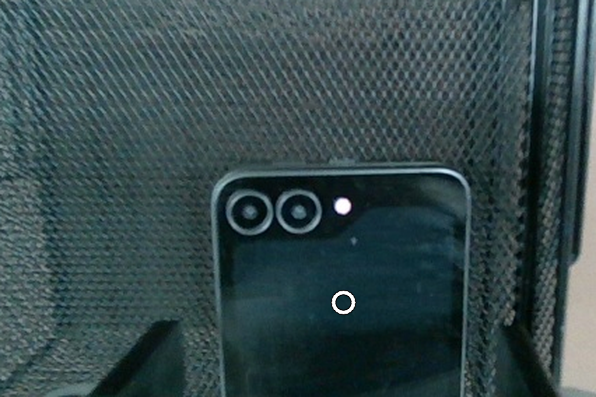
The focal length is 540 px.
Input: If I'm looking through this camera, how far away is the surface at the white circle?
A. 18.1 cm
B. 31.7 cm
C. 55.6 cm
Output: A.
